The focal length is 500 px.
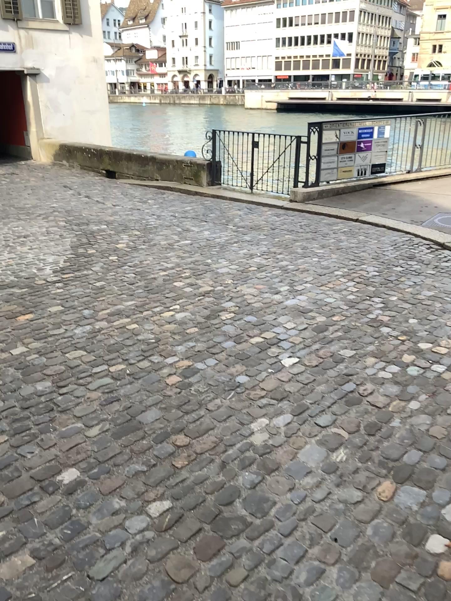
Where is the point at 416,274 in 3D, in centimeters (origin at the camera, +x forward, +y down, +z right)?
(459, -18, 175)

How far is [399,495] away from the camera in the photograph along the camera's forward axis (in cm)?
200

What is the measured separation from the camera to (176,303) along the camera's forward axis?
3869 millimetres

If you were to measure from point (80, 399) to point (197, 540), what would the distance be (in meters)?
1.10

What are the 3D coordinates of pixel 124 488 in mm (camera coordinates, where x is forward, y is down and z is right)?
(2016, 783, -403)

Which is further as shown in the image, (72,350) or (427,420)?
(72,350)

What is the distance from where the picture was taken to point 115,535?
5.90 ft

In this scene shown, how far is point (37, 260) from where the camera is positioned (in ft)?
15.9

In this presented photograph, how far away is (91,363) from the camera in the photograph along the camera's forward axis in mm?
2953

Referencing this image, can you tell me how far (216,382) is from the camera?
9.09ft

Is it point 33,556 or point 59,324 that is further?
point 59,324

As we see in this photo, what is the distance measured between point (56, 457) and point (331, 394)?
1.41 metres

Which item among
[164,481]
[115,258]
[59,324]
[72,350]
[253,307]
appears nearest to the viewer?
[164,481]

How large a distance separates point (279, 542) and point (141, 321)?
2043mm

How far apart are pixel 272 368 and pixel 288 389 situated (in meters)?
0.24

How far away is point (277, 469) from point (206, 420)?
0.46 metres

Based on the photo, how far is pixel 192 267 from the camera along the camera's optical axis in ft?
15.4

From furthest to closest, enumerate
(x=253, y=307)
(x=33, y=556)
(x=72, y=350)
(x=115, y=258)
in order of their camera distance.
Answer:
(x=115, y=258)
(x=253, y=307)
(x=72, y=350)
(x=33, y=556)

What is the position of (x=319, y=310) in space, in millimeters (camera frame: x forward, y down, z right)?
(3795, 121, 719)

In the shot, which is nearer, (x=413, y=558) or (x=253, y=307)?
(x=413, y=558)

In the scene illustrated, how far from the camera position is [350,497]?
198 cm

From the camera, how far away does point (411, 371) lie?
2922 mm

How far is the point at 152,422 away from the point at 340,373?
3.73 ft
